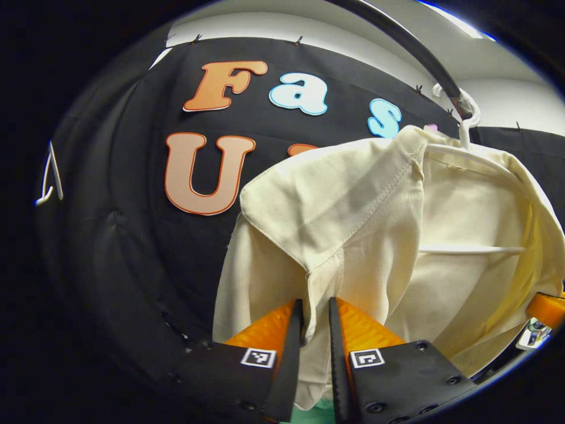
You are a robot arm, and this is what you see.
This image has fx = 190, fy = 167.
[request] What is the true 3D distance from the cream shirt near (389, 235) to the spot at pixel (308, 241), in meters? Round it.
[reply] Around 0.06 meters.
[request] Would you say the cream shirt near (389, 235) lies more than 0.05 meters from where the camera is?
[reply] Yes
[request] Estimate the real-world distance between the spot at pixel (321, 266) and the spot at pixel (232, 217). Report lengths in meters. Round it.
[reply] Best guess: 0.59 meters.
[request] the spot at pixel (246, 317) further than 0.4 meters from cam
[reply] No
